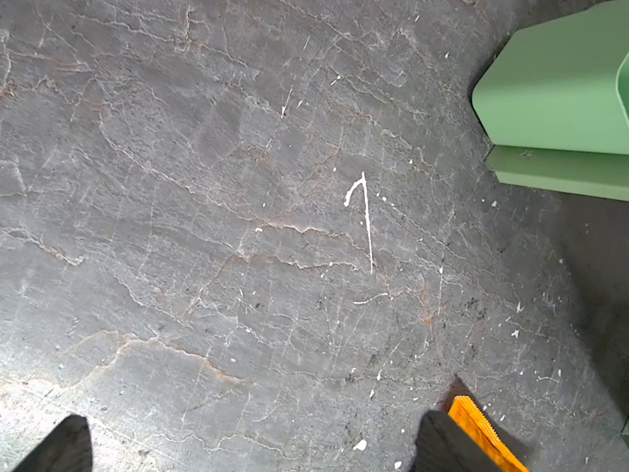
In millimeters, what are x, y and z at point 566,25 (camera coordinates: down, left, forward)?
(-140, -175, 322)

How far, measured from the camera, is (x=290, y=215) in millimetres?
273

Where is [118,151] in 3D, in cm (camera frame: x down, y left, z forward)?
(-4.0, 9.8, 20.4)

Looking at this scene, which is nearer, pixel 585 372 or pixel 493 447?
pixel 493 447

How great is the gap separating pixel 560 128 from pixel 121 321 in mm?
298

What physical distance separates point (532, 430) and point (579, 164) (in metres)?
0.305

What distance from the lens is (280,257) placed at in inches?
10.84

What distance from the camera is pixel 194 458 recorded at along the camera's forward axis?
0.267 metres

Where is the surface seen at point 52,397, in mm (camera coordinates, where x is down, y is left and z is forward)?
(75, 131, 209)

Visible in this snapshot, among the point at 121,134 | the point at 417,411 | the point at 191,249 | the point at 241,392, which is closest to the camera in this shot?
the point at 121,134

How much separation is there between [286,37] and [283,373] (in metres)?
0.198

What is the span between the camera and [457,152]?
1.172 feet

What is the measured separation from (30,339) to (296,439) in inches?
7.40

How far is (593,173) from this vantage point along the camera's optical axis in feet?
1.043

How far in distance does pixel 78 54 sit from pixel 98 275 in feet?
0.331

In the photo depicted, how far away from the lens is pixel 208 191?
23.7cm

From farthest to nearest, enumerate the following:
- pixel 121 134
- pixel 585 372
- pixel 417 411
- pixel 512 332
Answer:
pixel 585 372 → pixel 512 332 → pixel 417 411 → pixel 121 134

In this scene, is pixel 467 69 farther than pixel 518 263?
No

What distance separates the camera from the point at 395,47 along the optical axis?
0.299 meters

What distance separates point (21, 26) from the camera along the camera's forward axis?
16.9 cm

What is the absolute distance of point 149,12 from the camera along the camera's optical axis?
0.654ft

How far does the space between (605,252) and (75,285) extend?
556 millimetres
